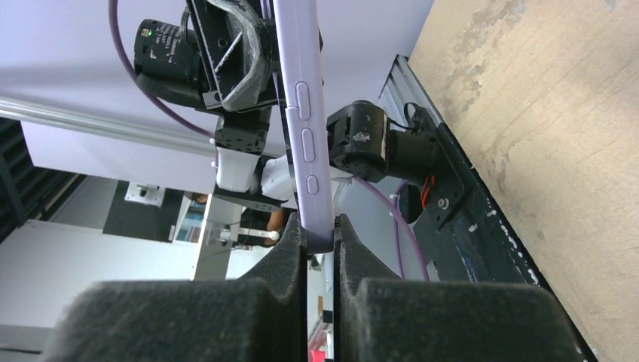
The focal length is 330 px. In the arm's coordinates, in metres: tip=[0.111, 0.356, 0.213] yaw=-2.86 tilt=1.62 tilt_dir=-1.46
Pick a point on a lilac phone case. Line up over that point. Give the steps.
Lilac phone case: pixel (307, 151)
Where the gripper would land: right of the image
Gap right in the image ≈ 0.051 m, after correcting for the viewing angle (in raw pixels, the point is left of the landing spot)
Gap up in the image ≈ -0.022 m
Image right, in the arm's axes = (cos(yaw), sin(yaw)) = (cos(-2.86), sin(-2.86)) = (-0.961, -0.278)
Image up, in the arm's axes = (-sin(yaw), cos(yaw)) = (0.278, -0.961)
Move = gap right × image right + gap up × image up = 0.051 × (-0.961, -0.278) + (-0.022) × (0.278, -0.961) = (-0.055, 0.007) m
Goal = tip + move = (0.111, 0.356) + (-0.055, 0.007) = (0.056, 0.363) m
Distance to move = √((-0.055)² + 0.007²) = 0.055 m
Lined up before the move (within 0.02 m)? 0.055 ≥ 0.02, so no
